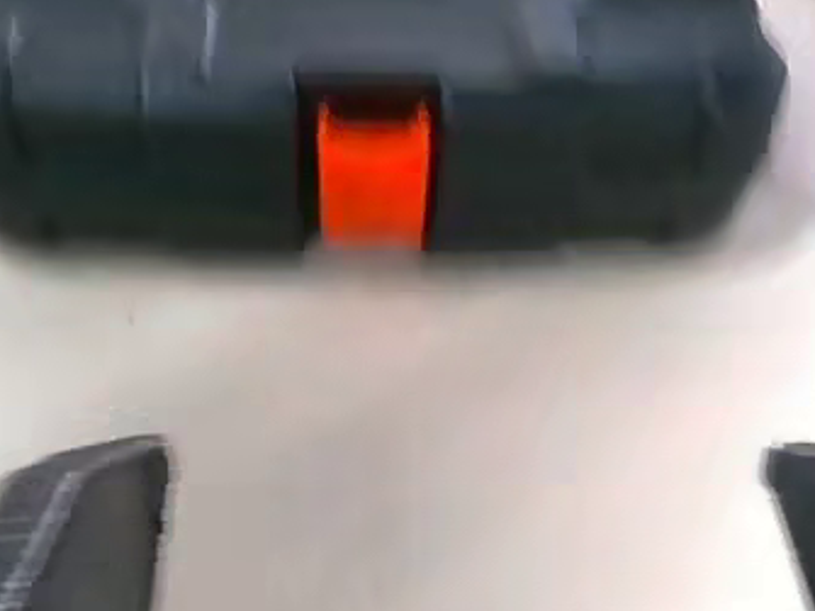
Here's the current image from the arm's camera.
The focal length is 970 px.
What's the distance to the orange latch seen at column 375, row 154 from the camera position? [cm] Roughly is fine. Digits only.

24

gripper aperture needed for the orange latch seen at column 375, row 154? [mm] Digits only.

27

